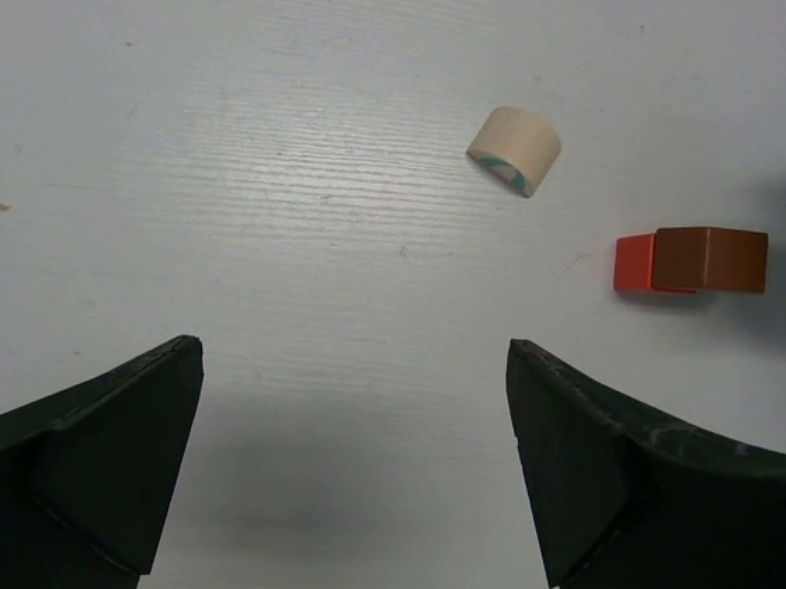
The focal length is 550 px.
Sideways, where's the brown block at <698, 258> compared to the fingertips? Tell me briefly. 16.0 centimetres right, more or less.
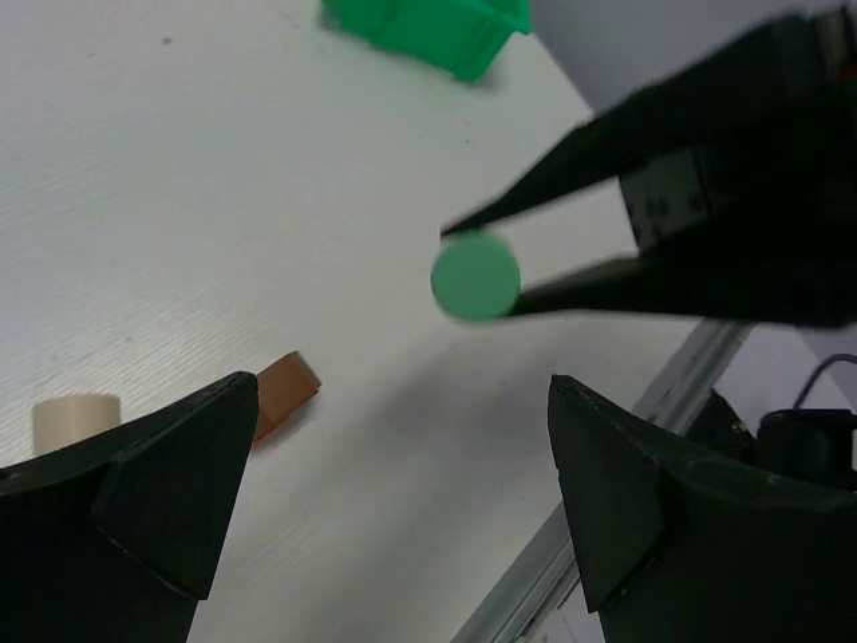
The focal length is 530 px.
Sideways, where's the brown block at <289, 382> compared to the fingertips? Tell me briefly. 7.1 centimetres left, more or less.
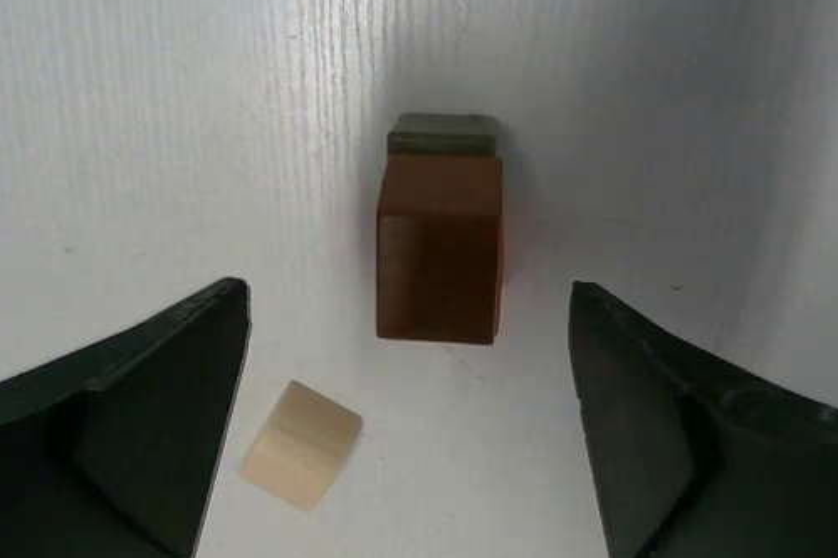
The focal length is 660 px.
Sideways, where's the brown block at <439, 202> compared to the fingertips? Tell me briefly. 0.8 centimetres right, more or less.
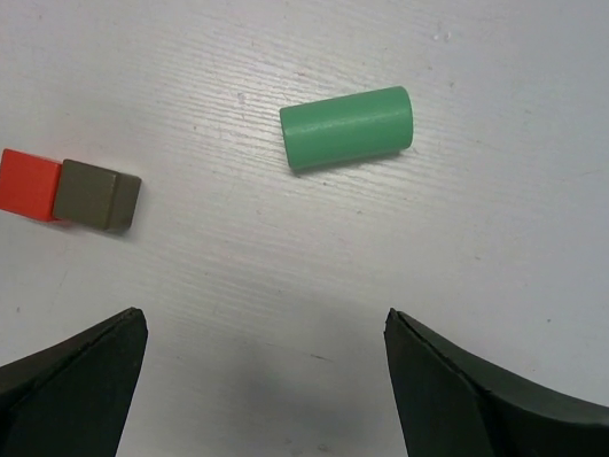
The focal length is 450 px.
Sideways, where's the red cube at <26, 184> compared to the fingertips? Tell me briefly. 11.9 centimetres left, more or less.
